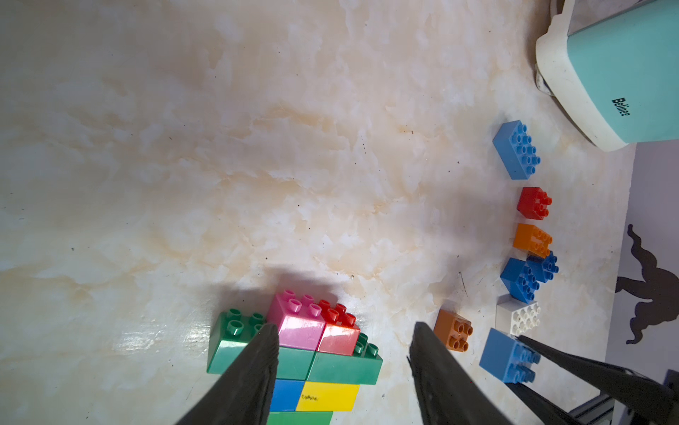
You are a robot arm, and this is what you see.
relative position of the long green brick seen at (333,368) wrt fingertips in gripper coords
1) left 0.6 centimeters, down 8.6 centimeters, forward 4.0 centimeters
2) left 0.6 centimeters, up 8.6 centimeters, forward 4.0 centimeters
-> 1) left 0.6 centimeters, down 8.6 centimeters, forward 4.0 centimeters
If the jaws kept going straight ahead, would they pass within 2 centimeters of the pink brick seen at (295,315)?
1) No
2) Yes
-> 1) No
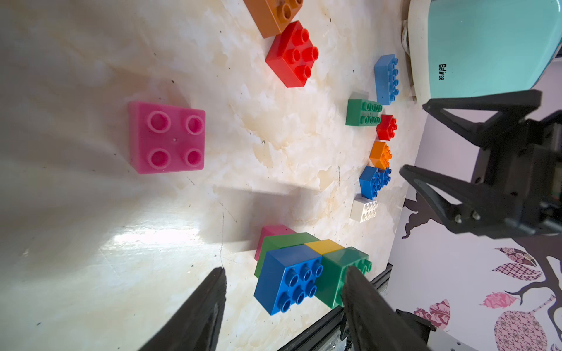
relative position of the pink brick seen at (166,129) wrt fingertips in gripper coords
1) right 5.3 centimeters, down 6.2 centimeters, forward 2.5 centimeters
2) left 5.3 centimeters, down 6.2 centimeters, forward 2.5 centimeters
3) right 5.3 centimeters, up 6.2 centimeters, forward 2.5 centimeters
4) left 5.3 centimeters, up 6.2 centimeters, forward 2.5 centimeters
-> 4) left 5.3 centimeters, up 6.2 centimeters, forward 2.5 centimeters
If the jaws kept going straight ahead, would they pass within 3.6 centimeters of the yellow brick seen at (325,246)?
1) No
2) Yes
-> 1) No
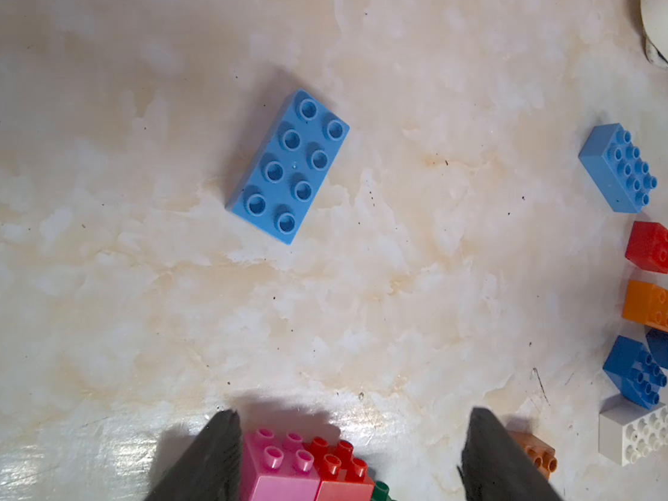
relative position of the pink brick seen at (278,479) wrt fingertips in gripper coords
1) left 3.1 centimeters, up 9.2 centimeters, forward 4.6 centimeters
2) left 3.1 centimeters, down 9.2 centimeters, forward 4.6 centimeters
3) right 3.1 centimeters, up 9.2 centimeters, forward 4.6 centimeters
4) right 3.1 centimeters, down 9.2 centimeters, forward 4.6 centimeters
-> 2) left 3.1 centimeters, down 9.2 centimeters, forward 4.6 centimeters
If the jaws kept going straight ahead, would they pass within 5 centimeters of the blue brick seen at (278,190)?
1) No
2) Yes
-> 2) Yes
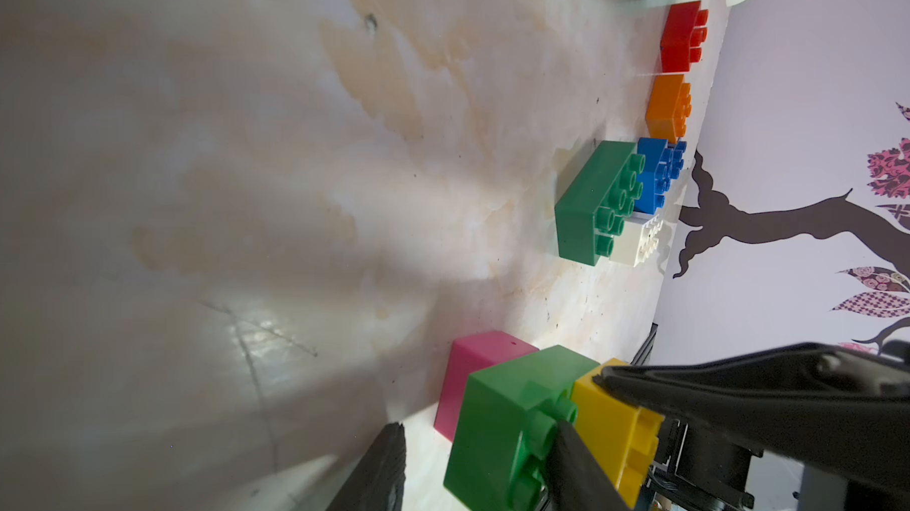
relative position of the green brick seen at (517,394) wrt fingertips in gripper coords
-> Right 1.2 centimeters, up 1.8 centimeters, forward 0.0 centimeters.
